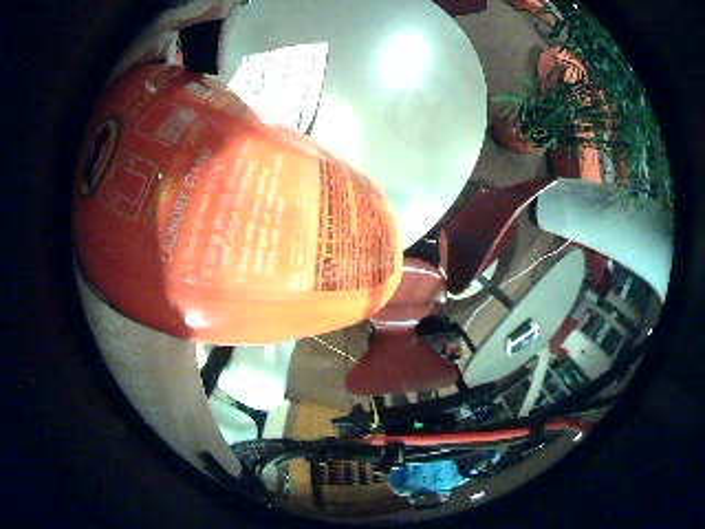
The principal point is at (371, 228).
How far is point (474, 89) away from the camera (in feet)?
0.89

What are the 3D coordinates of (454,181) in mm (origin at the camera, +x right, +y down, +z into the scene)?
(164, -84, 317)

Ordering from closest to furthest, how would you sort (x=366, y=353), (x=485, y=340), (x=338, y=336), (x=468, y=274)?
(x=468, y=274)
(x=485, y=340)
(x=366, y=353)
(x=338, y=336)

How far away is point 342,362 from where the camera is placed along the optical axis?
3.735 feet

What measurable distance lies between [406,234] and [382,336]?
2.337 feet

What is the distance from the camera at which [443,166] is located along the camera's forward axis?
1.012 feet

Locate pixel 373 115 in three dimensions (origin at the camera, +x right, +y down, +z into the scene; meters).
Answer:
(-0.005, -0.199, 0.276)

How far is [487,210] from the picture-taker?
447 millimetres

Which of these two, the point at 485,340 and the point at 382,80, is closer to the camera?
the point at 382,80

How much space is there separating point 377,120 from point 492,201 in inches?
16.95

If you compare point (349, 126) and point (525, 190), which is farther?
point (525, 190)

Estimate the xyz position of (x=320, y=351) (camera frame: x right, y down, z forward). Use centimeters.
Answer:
(-46.4, 108.7, 111.3)

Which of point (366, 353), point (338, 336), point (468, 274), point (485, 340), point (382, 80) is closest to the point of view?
point (382, 80)

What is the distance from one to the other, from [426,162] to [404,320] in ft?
2.77

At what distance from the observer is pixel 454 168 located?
1.020 ft

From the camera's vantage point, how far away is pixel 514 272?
5.337ft

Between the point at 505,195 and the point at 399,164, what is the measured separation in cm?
39.2

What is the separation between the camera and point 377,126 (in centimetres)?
28.1

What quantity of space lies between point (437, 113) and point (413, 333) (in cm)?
95.0

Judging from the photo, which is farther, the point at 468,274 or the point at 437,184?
the point at 468,274

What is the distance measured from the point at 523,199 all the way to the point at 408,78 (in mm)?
432

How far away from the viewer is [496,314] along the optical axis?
1.72 metres

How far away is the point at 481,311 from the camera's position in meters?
1.68
